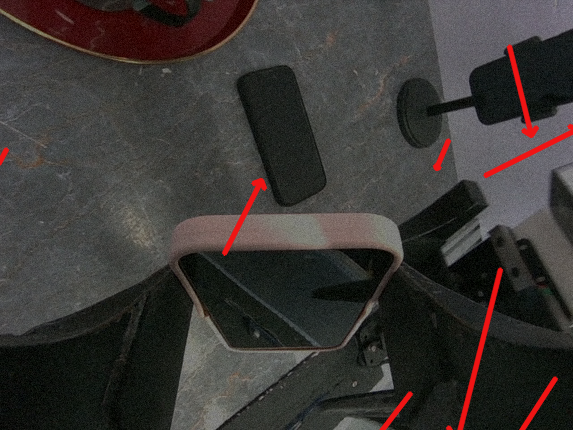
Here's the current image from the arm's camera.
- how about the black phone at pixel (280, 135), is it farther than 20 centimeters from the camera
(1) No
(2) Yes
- (2) Yes
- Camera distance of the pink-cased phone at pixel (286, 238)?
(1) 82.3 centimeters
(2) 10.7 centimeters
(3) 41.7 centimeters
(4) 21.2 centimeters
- (2) 10.7 centimeters
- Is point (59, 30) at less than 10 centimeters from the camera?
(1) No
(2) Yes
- (1) No
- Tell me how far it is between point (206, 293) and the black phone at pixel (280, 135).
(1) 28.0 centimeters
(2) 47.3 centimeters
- (1) 28.0 centimeters
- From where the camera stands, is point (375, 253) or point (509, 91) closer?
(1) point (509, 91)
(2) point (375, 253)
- (2) point (375, 253)
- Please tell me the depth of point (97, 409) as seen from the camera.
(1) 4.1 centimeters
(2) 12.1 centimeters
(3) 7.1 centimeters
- (3) 7.1 centimeters
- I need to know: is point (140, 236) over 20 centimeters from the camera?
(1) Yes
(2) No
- (1) Yes
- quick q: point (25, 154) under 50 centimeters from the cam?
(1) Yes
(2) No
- (1) Yes
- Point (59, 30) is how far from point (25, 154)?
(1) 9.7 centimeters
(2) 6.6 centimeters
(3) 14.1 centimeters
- (1) 9.7 centimeters
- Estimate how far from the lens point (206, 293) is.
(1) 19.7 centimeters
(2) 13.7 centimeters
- (2) 13.7 centimeters
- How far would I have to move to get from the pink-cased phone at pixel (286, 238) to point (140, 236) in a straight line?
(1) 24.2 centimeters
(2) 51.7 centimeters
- (1) 24.2 centimeters
